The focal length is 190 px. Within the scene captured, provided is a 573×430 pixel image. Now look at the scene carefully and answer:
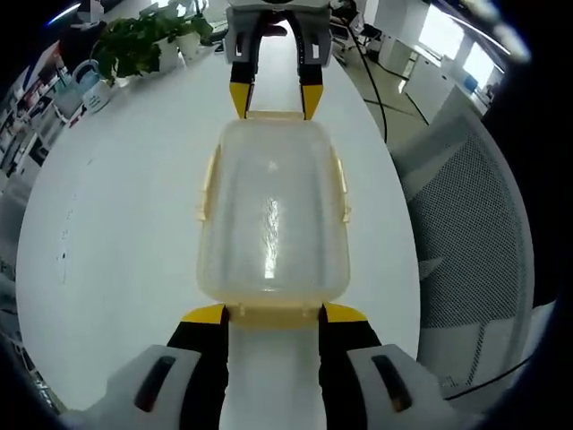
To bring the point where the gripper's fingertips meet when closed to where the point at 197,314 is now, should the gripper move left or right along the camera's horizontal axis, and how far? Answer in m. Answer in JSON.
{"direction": "left", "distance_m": 0.044}

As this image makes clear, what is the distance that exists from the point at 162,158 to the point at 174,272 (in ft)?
0.603

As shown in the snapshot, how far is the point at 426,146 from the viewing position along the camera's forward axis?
21.8cm

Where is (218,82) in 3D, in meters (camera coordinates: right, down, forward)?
(-0.152, -0.314, 0.345)

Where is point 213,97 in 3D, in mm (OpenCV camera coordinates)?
(-144, -248, 318)

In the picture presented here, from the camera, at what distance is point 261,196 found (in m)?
0.198

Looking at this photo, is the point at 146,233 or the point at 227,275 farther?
the point at 146,233

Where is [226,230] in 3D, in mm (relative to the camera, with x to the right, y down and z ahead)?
(-55, 14, 180)

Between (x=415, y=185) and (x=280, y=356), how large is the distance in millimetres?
311

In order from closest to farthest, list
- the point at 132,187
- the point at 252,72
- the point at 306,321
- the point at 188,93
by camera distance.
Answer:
the point at 306,321
the point at 252,72
the point at 132,187
the point at 188,93

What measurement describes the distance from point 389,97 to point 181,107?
2366 mm

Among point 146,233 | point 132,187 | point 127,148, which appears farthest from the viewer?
point 127,148

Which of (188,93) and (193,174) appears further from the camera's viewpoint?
(188,93)

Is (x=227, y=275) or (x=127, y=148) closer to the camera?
(x=227, y=275)

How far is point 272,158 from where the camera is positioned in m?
0.214

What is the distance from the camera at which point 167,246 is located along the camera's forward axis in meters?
0.199

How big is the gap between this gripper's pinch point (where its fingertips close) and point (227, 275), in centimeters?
6.2

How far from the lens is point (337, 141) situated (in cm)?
28.0

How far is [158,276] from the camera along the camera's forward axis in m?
0.184

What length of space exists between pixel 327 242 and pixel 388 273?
0.317ft

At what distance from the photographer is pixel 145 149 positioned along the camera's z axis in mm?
259

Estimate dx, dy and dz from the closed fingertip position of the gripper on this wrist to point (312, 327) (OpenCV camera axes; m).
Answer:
(0.034, 0.065, 0.049)

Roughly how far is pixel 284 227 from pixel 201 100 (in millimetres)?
327

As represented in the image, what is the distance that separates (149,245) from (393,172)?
37.2 cm

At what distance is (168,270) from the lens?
18.8 cm

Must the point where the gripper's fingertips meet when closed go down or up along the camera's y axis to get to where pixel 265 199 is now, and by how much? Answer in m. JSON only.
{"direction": "up", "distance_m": 0.069}

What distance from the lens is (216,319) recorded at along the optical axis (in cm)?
8.6
